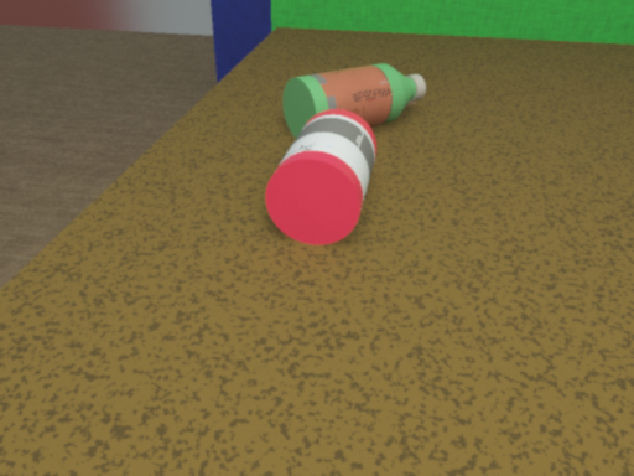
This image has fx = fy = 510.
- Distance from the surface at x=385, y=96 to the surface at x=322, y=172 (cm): 23
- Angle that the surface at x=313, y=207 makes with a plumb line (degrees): 0
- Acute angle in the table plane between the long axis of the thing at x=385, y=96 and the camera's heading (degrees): 55
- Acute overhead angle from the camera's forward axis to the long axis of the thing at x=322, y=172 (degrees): 11
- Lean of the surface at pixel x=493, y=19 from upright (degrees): 0
